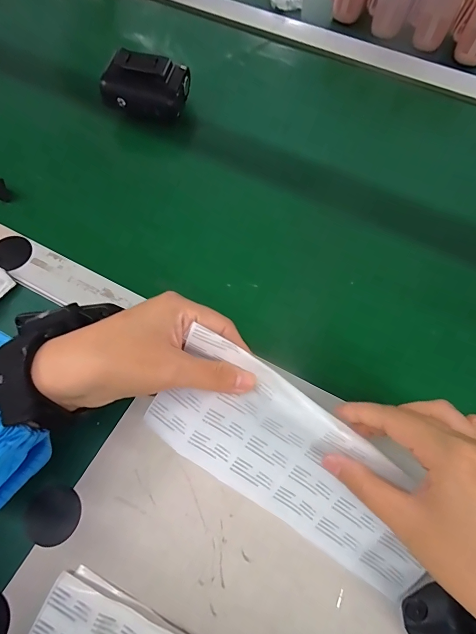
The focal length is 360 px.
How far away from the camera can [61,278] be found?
1.082 feet

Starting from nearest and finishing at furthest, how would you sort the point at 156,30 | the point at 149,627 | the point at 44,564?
the point at 149,627 → the point at 44,564 → the point at 156,30

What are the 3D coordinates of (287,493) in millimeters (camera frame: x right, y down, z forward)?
(31, 113, 231)

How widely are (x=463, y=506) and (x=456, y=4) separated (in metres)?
0.550

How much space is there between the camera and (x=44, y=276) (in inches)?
13.09

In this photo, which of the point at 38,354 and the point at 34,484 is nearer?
the point at 38,354

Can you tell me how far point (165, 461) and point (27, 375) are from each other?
4.93 inches

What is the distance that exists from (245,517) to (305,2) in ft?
2.781

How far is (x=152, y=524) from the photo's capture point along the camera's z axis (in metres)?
0.252

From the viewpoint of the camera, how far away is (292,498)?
23.1 cm

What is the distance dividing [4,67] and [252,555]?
2.614ft

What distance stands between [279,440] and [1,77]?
747 millimetres

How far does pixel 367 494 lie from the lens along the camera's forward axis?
0.190m

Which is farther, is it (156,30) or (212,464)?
(156,30)

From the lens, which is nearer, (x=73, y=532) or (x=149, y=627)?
(x=149, y=627)

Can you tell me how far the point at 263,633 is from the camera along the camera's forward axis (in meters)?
0.227

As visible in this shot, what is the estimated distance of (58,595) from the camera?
22.7 centimetres

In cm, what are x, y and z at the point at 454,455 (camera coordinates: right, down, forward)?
(10.1, 6.5, 16.8)

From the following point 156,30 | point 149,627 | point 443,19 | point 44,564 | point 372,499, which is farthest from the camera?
point 156,30

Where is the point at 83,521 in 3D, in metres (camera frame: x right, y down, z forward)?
(-0.108, 0.144, 0.253)

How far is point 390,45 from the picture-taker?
501mm

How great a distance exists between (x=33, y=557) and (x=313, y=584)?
18.9 cm

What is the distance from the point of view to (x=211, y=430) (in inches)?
9.12
